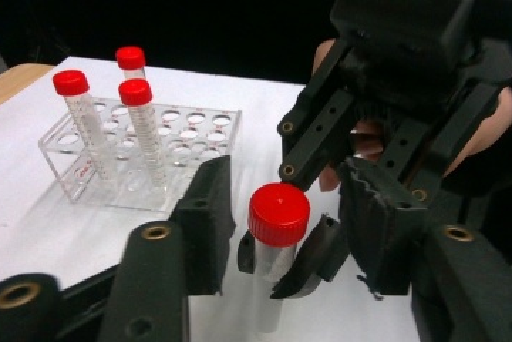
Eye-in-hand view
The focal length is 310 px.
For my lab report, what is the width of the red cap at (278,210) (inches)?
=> 0.8 inches
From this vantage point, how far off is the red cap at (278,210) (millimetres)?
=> 103 millimetres
